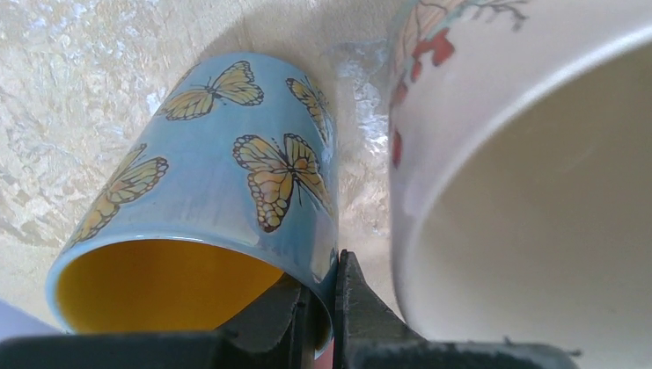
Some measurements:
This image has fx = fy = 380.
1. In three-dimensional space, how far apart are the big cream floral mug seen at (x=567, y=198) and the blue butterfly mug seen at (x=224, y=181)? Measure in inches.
4.4in.
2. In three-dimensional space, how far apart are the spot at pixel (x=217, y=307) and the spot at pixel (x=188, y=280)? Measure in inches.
0.6in.
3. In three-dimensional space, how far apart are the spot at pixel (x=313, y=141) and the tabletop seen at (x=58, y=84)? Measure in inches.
6.1in.
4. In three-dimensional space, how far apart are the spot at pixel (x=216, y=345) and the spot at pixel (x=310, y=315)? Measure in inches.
2.7in.
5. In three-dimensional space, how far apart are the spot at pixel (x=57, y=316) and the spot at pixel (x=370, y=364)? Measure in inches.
4.6in.
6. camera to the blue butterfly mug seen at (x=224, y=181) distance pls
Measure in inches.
4.2in.
